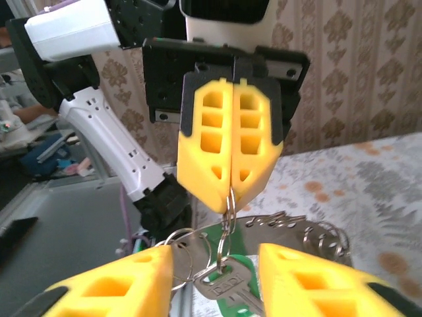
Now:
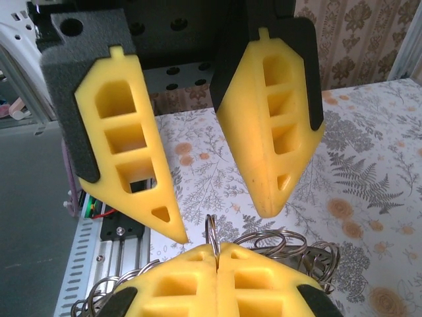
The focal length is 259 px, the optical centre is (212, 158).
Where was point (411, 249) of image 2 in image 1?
out of view
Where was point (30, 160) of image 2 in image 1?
[90, 211]
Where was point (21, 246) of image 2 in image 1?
hidden
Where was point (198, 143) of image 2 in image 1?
hidden
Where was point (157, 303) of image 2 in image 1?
on the gripper
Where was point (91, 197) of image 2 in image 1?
[140, 245]
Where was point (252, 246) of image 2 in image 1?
hidden
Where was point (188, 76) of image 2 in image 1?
moved
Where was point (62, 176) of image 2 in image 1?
[116, 225]
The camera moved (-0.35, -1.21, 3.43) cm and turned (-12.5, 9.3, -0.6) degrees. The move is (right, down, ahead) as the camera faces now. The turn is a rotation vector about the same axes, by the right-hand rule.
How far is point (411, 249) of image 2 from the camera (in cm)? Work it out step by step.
Same point in image 1: out of view, so can't triangulate
Depth by eye ≈ 37.4 cm
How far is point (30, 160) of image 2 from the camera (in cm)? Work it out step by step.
Same point in image 1: (90, 211)
Lens distortion: small
Corrected for the turn = (90, 211) rotated by (12.5, -9.3, 0.6) degrees = (37, 154)
Disparity in x = 37 - 30 = 7 px, too small to triangulate
Depth by eye ≈ 58.4 cm
